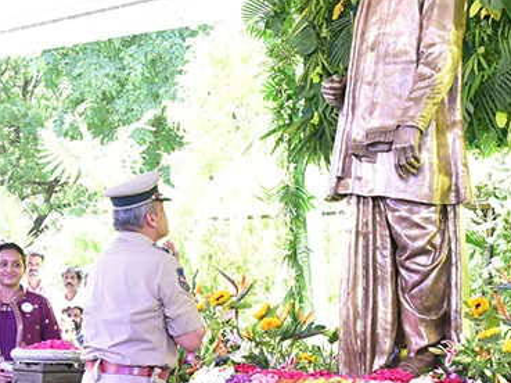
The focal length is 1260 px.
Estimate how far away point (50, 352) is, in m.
5.48
